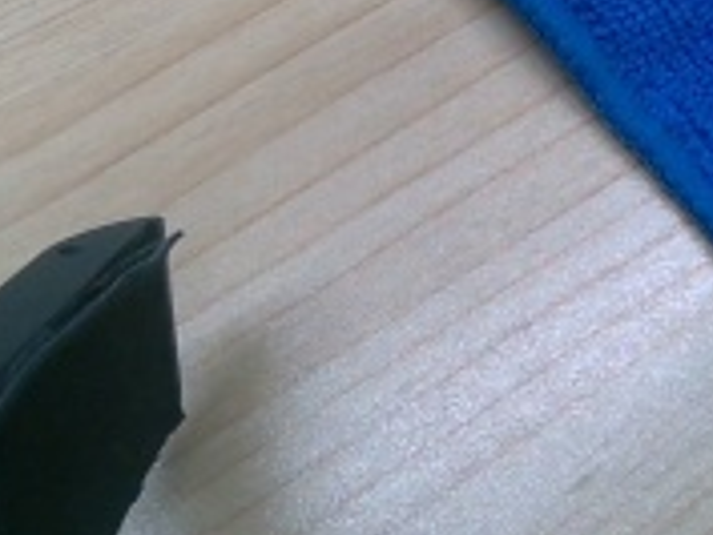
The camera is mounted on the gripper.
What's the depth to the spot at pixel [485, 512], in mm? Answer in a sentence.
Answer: Measured from the camera, the spot at pixel [485, 512] is 100 mm away.
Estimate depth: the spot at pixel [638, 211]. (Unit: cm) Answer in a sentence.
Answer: The distance between the lens and the spot at pixel [638, 211] is 11.1 cm.
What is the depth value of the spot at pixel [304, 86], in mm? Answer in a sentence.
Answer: From the viewpoint of this photo, the spot at pixel [304, 86] is 127 mm away.
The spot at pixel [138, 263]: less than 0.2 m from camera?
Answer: yes
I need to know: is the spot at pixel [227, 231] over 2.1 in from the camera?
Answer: yes
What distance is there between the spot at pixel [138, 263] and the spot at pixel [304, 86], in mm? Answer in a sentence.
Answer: The spot at pixel [138, 263] and the spot at pixel [304, 86] sit about 52 mm from each other.
